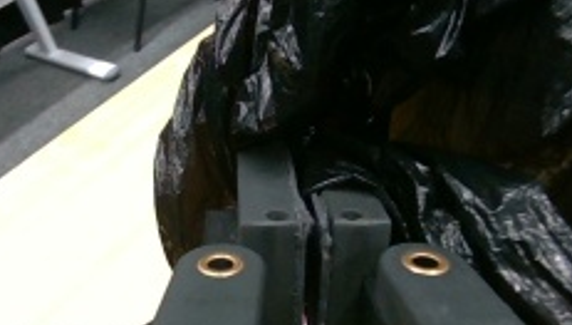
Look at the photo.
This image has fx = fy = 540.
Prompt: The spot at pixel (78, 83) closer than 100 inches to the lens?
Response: yes

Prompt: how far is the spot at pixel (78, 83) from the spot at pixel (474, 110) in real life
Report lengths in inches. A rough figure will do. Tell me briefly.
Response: Estimated: 75 inches.

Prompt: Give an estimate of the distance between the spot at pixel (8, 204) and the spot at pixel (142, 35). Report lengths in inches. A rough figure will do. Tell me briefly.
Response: It comes to 68 inches.

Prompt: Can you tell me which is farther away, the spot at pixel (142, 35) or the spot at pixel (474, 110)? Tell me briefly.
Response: That's the spot at pixel (142, 35).

